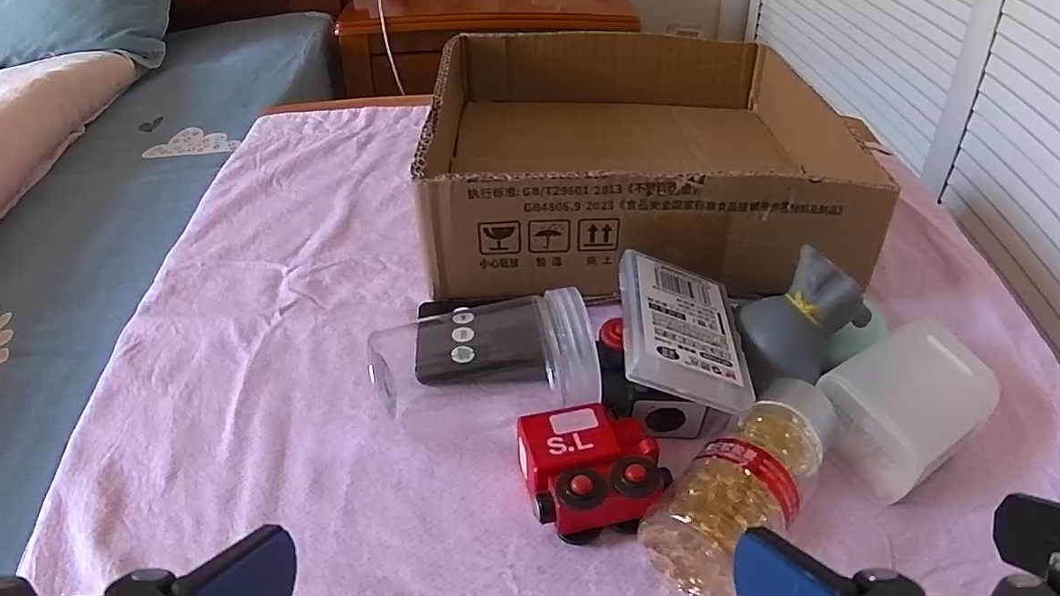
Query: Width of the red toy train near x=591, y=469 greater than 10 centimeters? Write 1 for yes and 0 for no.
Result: 0
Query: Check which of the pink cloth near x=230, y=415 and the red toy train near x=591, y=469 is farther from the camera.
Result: The pink cloth sits farther back.
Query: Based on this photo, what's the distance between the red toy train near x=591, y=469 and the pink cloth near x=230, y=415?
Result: approx 17.4 centimeters
